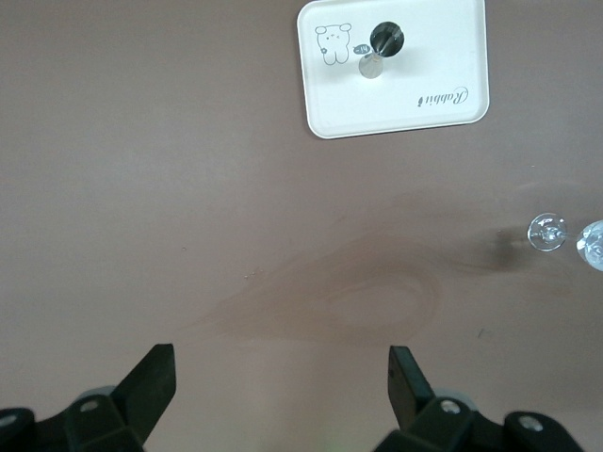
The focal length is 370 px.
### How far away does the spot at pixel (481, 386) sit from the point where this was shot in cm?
69.1 centimetres.

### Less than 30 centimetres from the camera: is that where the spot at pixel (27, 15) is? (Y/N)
N.

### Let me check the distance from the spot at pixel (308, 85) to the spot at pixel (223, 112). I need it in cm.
15.1 centimetres.

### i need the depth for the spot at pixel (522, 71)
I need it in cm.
61.4 centimetres.

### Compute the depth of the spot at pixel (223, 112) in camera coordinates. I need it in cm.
62.0 centimetres.

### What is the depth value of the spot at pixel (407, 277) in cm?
66.1 centimetres.

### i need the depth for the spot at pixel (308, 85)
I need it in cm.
61.2 centimetres.

